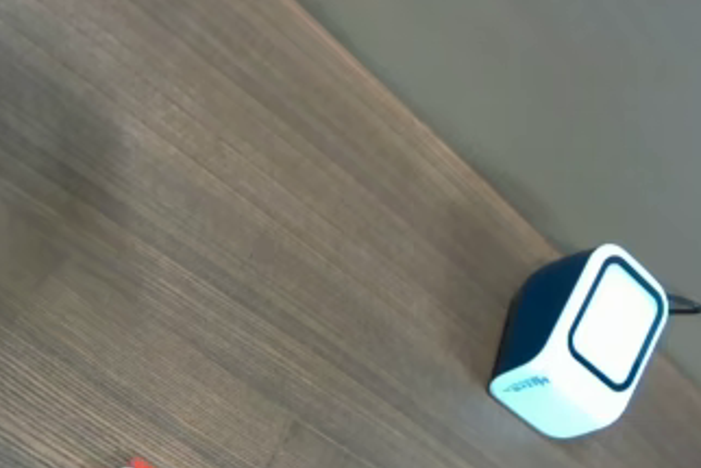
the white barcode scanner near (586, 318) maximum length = 14.3 centimeters
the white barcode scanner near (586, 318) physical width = 10.1 centimeters
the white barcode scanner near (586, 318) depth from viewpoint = 49.1 centimeters
